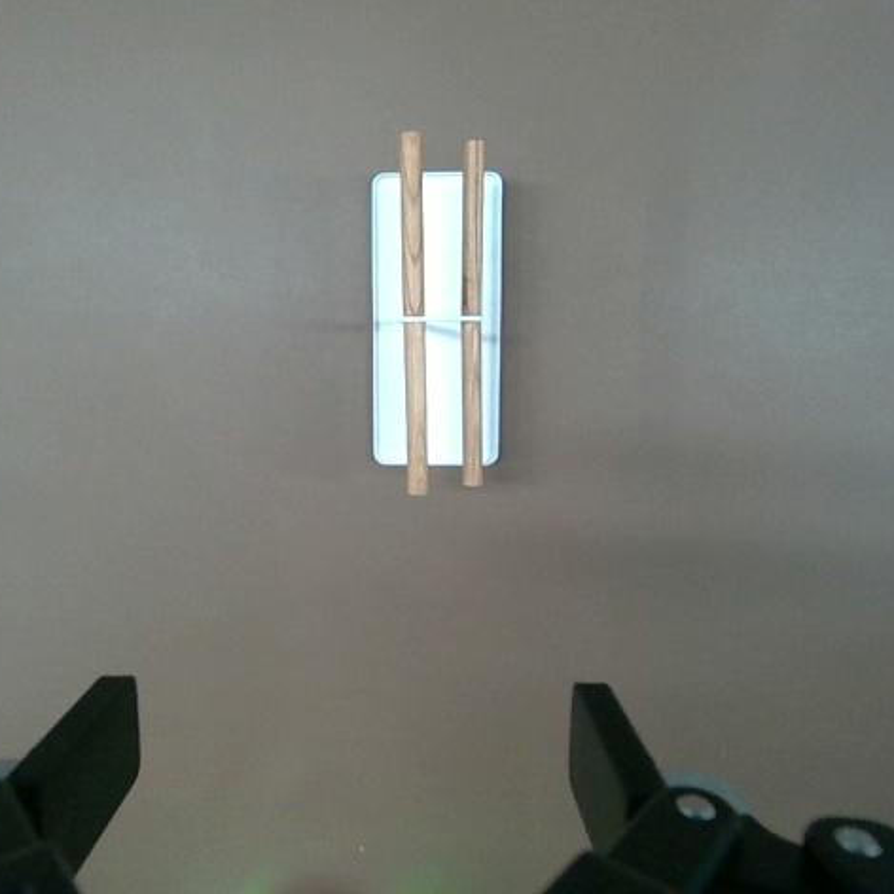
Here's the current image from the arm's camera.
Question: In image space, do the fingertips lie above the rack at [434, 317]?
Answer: No.

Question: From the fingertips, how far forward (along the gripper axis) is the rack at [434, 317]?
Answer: 40.2 centimeters.

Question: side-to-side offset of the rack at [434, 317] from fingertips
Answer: Right: 3.4 centimeters.

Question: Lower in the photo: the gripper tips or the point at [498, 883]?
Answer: The point at [498, 883].

